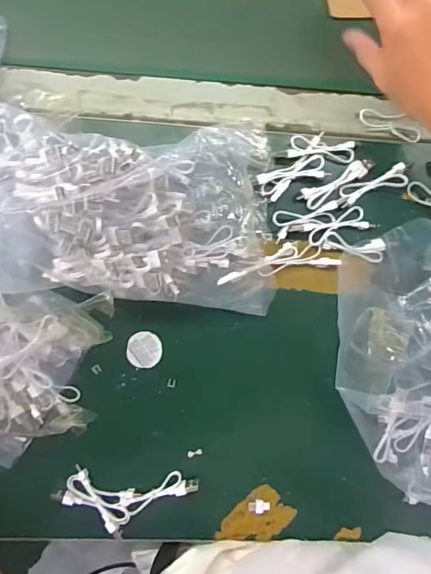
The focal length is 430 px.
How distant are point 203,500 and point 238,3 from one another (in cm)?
59.2

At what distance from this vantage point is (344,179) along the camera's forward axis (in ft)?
1.372

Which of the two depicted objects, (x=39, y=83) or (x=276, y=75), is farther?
(x=276, y=75)

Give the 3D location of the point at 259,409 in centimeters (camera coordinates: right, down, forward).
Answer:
(4.9, 13.9, 49.2)

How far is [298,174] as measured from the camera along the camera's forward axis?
1.342ft

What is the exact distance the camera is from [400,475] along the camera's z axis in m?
0.419

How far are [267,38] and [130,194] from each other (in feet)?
1.150

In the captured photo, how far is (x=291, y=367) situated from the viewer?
495mm

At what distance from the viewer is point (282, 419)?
0.492 m

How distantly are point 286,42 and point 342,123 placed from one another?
0.720 feet

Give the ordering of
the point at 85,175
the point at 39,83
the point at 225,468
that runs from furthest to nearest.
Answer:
the point at 225,468
the point at 39,83
the point at 85,175

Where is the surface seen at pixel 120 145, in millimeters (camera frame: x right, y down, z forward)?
(-75, -112, 343)

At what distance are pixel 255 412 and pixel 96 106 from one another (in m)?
0.359

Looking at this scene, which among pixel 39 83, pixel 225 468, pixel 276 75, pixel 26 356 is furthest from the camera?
pixel 276 75

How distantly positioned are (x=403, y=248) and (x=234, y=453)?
10.99 inches

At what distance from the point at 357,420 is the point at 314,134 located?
11.03 inches

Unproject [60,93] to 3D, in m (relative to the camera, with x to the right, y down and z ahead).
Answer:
(-0.144, -0.180, 0.404)

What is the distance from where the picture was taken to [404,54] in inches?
13.92

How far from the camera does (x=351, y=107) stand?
42.3 centimetres

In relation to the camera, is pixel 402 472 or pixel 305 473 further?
pixel 305 473

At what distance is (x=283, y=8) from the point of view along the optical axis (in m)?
0.543

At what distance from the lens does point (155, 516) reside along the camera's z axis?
1.390 feet

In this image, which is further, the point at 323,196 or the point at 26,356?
the point at 323,196
